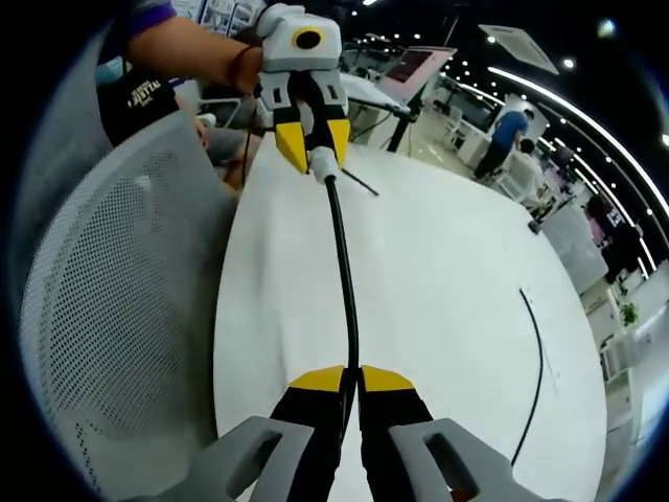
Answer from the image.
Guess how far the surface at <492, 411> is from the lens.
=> 0.206 m
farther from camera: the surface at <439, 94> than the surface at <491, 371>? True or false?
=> true
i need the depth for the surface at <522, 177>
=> 1.932 m
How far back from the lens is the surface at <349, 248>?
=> 0.314 m
